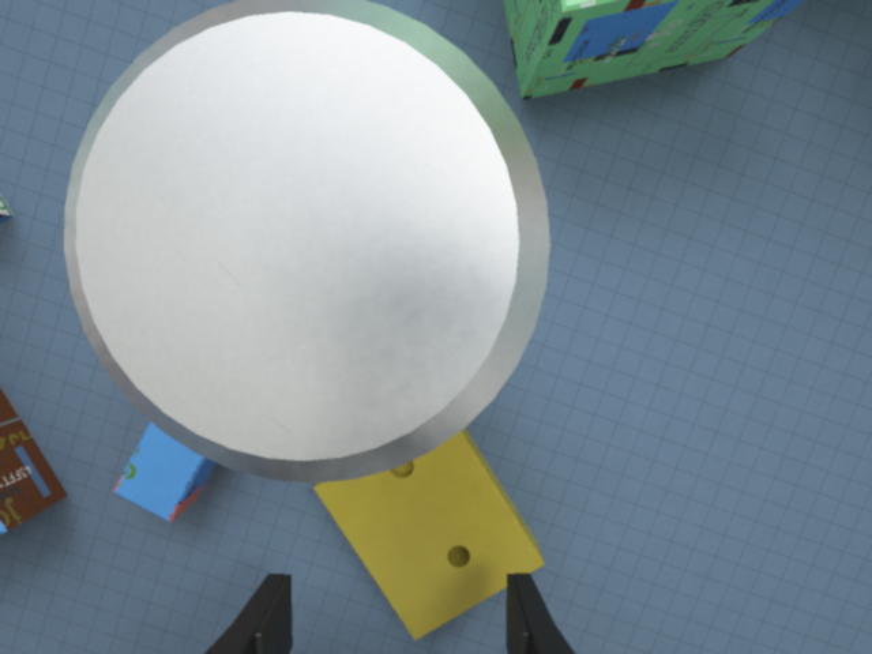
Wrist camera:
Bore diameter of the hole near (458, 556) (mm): 8
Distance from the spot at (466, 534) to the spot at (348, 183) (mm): 153
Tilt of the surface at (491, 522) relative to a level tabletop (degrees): 0
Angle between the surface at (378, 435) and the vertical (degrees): 90
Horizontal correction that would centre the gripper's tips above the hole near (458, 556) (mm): 18
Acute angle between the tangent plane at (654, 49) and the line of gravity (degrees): 0
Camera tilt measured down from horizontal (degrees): 85
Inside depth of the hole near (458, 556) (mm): 8
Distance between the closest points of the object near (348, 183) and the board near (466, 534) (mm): 22
